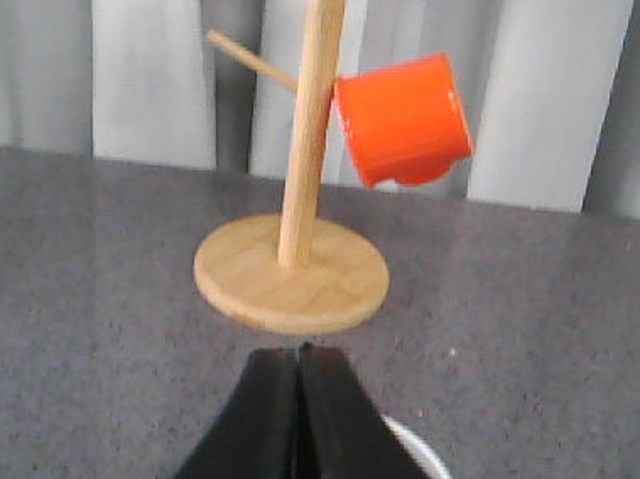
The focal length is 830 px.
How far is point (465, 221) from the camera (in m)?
0.655
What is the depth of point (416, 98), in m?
0.472
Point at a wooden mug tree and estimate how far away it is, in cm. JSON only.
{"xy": [289, 274], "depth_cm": 54.6}
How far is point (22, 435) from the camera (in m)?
0.417
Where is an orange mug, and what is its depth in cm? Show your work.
Location: (402, 113)
Edges: (390, 67), (419, 183)
Apparent span = √((419 - 390)² + (183 - 67)²) = 120 px
Actual span ≈ 7.2 cm
Distance = focal length × actual span / apparent span = 830 × 7.2 / 120 = 49.8 cm
